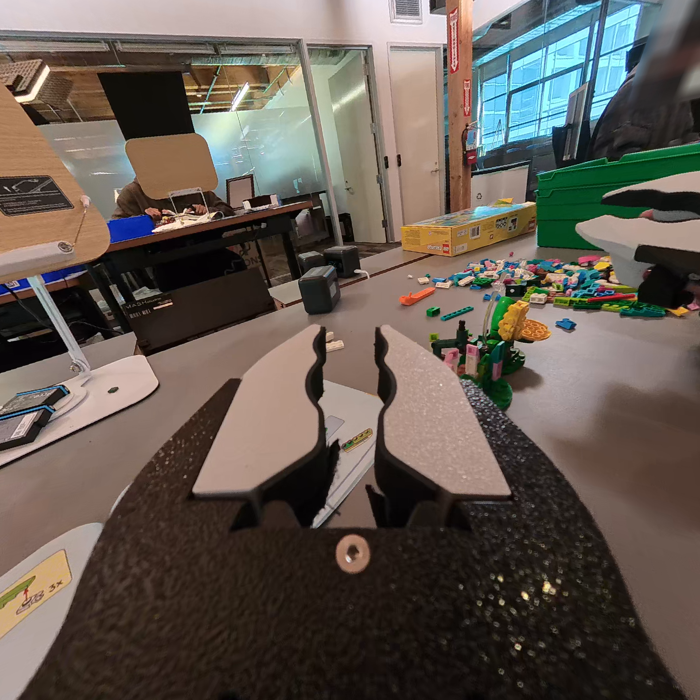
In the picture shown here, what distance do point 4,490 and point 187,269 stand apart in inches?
65.99

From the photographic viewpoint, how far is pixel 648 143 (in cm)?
151.6

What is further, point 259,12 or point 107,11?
point 259,12

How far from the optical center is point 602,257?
453mm

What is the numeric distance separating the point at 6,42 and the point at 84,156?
807mm

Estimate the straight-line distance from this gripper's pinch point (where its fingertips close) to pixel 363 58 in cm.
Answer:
523.5

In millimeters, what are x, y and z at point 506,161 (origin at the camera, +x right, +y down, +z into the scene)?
(2482, -2985, 4655)

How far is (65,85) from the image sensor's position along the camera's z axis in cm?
118.7

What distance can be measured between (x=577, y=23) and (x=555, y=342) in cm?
617.3

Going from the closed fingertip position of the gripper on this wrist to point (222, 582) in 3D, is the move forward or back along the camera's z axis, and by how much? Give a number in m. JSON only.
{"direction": "back", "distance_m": 0.098}

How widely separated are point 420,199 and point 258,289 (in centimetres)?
505.8

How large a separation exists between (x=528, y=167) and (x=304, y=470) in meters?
5.317

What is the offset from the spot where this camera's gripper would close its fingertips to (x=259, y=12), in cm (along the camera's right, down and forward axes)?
(-93.4, -345.1, 286.9)

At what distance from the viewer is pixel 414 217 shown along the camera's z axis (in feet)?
16.139

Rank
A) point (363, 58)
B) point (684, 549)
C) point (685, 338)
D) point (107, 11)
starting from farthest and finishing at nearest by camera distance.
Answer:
point (363, 58) → point (107, 11) → point (685, 338) → point (684, 549)

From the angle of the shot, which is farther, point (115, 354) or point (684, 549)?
point (115, 354)

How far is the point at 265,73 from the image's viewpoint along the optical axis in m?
3.327

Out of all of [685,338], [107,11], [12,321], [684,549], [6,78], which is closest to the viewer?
[684,549]

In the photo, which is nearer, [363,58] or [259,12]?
[259,12]

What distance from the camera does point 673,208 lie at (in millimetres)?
221

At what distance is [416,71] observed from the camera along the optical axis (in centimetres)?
412.4

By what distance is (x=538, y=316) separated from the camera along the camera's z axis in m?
0.340

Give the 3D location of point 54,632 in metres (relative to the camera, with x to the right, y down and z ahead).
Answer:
(-0.135, 0.129, 0.134)

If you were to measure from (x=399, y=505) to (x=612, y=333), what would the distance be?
1.068 ft

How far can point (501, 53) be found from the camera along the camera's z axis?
4426mm

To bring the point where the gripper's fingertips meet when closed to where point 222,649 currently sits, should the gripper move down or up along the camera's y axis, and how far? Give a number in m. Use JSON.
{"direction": "down", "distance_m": 0.050}

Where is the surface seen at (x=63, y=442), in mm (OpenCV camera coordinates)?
(-281, 91, 288)
